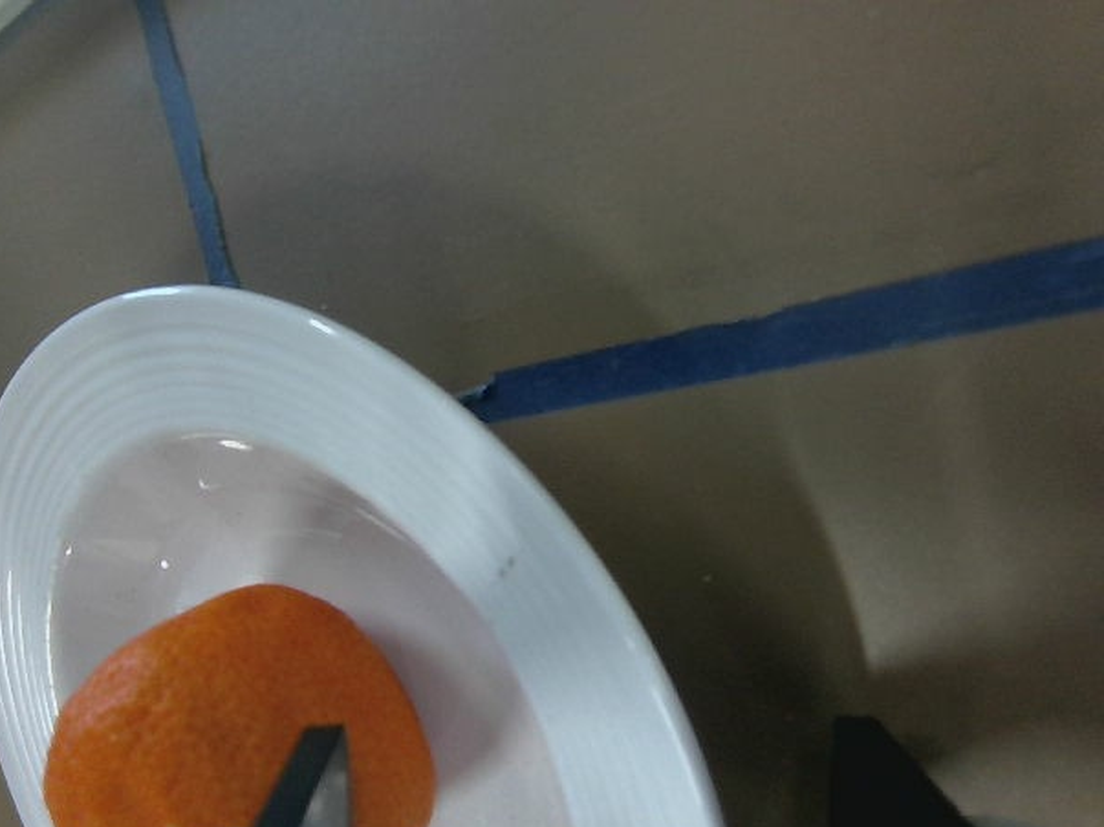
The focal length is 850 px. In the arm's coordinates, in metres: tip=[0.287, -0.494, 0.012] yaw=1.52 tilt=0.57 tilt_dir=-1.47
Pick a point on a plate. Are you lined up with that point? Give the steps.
Plate: at (194, 443)
Going straight down, the gripper lands at: (586, 751)
Error right in the picture ≈ -0.089 m
Error up in the picture ≈ 0.054 m
Picture right, in the arm's axes = (cos(yaw), sin(yaw)) = (cos(1.52), sin(1.52)) = (0.051, 0.999)
Picture up, in the arm's axes = (-sin(yaw), cos(yaw)) = (-0.999, 0.051)
Move = error right * picture right + error up * picture up = -0.089 * (0.051, 0.999) + 0.054 * (-0.999, 0.051) = (-0.058, -0.086) m
New position = tip + move = (0.287, -0.494) + (-0.058, -0.086) = (0.229, -0.580) m
Length of the move = sqrt((-0.058)^2 + (-0.086)^2) = 0.104 m
Lined up (within 0.02 m)? 0.104 >= 0.02, so no
